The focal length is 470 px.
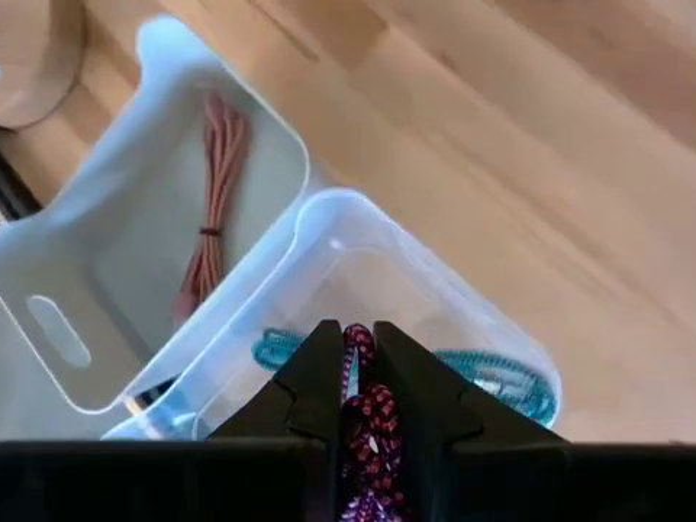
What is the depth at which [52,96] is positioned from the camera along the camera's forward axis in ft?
1.17

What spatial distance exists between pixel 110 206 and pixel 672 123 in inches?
13.47

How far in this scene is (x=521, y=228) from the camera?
0.872 feet

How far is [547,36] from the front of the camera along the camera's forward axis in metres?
0.27

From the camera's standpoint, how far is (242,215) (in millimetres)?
309

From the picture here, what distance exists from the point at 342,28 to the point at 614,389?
26.4 centimetres

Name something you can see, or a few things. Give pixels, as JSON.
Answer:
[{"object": "red cable", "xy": [213, 173]}, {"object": "teal cable", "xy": [480, 367]}, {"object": "magenta cable", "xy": [358, 413]}]

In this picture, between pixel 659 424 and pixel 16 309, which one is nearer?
pixel 659 424

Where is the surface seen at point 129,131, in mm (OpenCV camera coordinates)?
(-138, -82, 289)

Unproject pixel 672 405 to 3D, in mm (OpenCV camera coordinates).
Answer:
(162, 72, 241)

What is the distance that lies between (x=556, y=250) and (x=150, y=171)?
26.2 centimetres

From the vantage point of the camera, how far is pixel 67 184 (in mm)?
289

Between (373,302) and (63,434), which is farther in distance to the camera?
(63,434)

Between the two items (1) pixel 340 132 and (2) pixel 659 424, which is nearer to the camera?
(2) pixel 659 424

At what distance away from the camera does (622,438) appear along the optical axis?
0.25m

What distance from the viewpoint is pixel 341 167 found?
298 millimetres

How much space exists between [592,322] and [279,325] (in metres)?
0.18

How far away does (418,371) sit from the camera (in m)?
0.08
